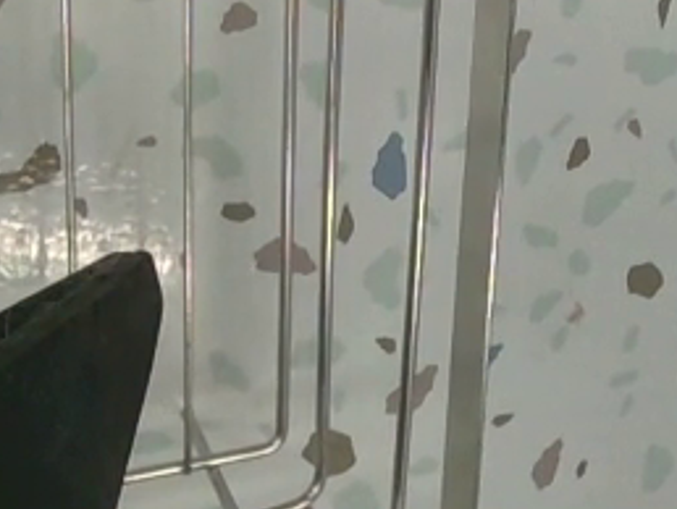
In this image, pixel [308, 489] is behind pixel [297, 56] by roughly 5 centimeters.
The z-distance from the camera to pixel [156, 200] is 31 centimeters.
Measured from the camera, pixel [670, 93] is 37 centimeters away.
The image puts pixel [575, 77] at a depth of 35 centimeters.
